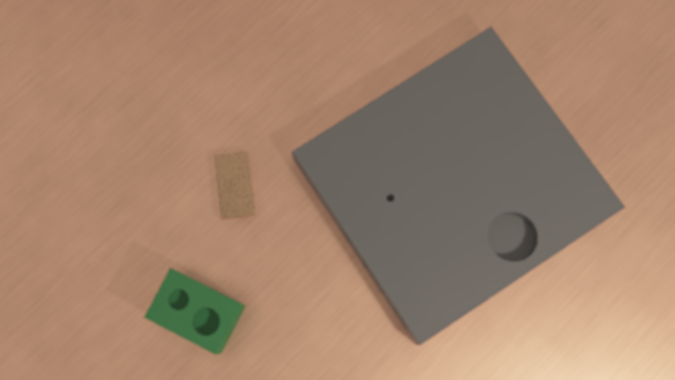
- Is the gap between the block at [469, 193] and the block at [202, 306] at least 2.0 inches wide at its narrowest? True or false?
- True.
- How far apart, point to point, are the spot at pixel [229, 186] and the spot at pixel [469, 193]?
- About 7.9 inches.
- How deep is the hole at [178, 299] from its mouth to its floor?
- About 0.4 inches.
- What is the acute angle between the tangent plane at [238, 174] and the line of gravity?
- About 90 deg.
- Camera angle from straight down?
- About 11 deg.
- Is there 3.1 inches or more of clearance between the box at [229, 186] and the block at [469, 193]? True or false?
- False.
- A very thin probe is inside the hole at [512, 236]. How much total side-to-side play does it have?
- About 1.6 inches.
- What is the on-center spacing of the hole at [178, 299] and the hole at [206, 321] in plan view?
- About 1.1 inches.
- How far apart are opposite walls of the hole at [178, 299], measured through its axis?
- About 0.7 inches.
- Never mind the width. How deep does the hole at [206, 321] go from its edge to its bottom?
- About 0.5 inches.
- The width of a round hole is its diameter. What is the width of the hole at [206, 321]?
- About 0.9 inches.
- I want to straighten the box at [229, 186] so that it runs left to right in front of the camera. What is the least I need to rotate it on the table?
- About 82 deg.
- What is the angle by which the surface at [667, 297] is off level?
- About 0 deg.
